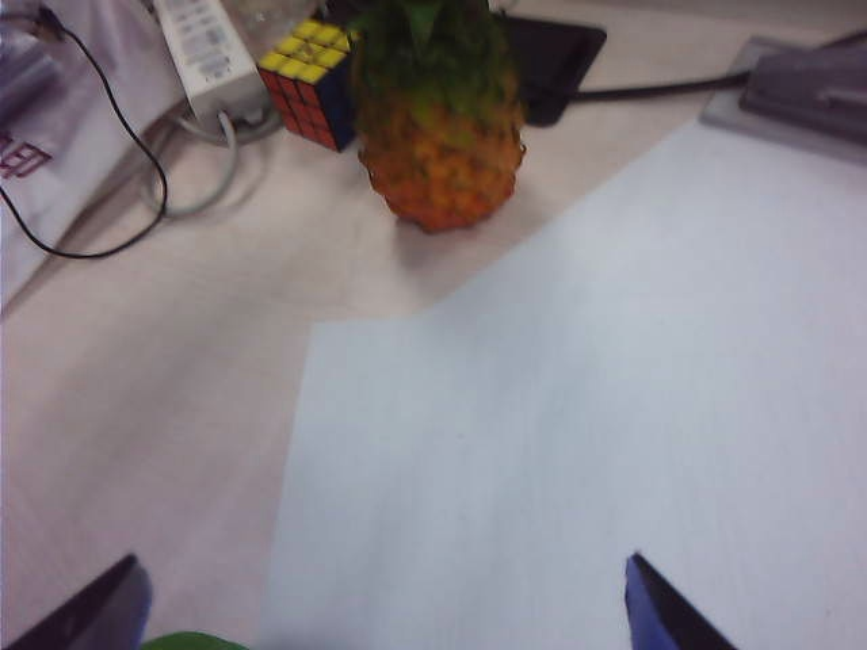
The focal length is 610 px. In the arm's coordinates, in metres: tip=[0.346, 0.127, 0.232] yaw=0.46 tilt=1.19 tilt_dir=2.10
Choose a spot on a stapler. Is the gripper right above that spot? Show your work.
Stapler: pixel (814, 88)
Going straight down, the gripper lands: below the image
Error right in the image ≈ 0.202 m
Error up in the image ≈ 0.313 m
Image right, in the arm's axes = (cos(yaw), sin(yaw)) = (cos(0.46), sin(0.46)) = (0.896, 0.444)
Image up, in the arm's axes = (-sin(yaw), cos(yaw)) = (-0.444, 0.896)
Move = error right × image right + error up × image up = 0.202 × (0.896, 0.444) + 0.313 × (-0.444, 0.896) = (0.042, 0.370) m
Target = tip + move = (0.346, 0.127) + (0.042, 0.370) = (0.388, 0.497) m
Distance to move = √(0.042² + 0.370²) = 0.372 m
Lined up (within 0.02 m)? 0.372 ≥ 0.02, so no
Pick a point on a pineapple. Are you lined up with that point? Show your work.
Pineapple: pixel (435, 80)
Going straight down, the gripper lands: below the image
Error right in the image ≈ -0.013 m
Error up in the image ≈ 0.251 m
Image right, in the arm's axes = (cos(yaw), sin(yaw)) = (cos(0.46), sin(0.46)) = (0.896, 0.444)
Image up, in the arm's axes = (-sin(yaw), cos(yaw)) = (-0.444, 0.896)
Move = error right × image right + error up × image up = -0.013 × (0.896, 0.444) + 0.251 × (-0.444, 0.896) = (-0.123, 0.219) m
Target = tip + move = (0.346, 0.127) + (-0.123, 0.219) = (0.223, 0.346) m
Distance to move = √((-0.123)² + 0.219²) = 0.251 m
Lined up (within 0.02 m)? 0.251 ≥ 0.02, so no
